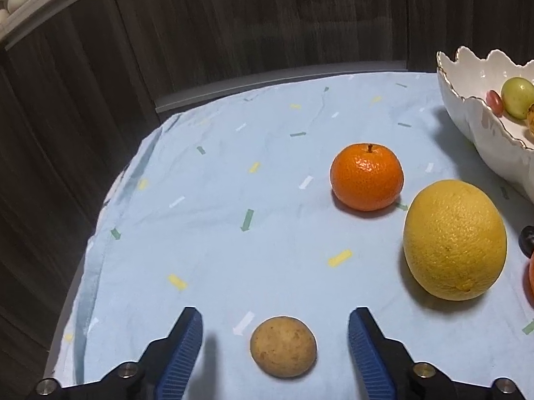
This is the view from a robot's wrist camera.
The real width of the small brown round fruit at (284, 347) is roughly 1.1 in.
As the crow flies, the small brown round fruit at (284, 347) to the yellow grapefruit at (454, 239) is 3.2 in.
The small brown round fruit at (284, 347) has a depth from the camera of 4.4 in.
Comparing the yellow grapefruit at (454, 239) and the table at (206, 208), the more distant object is the table.
